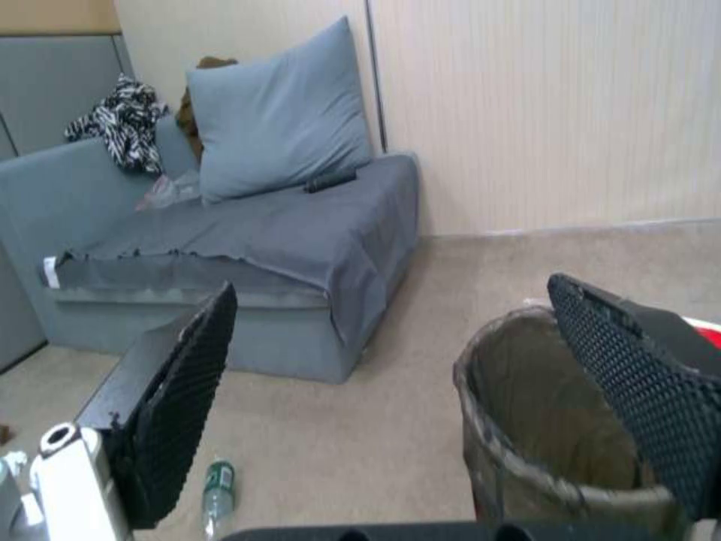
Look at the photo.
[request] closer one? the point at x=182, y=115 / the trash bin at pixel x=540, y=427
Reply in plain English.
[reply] Between the point at x=182, y=115 and the trash bin at pixel x=540, y=427, the one closer to the camera is the trash bin at pixel x=540, y=427.
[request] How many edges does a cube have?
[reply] Twelve edges
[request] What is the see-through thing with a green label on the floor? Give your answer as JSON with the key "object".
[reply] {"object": "plastic bottle"}
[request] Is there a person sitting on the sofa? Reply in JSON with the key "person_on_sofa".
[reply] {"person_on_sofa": false}
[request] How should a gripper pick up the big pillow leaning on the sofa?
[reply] Pinch a soft edge or corner firmly and lift slowly so it doesn't slip.
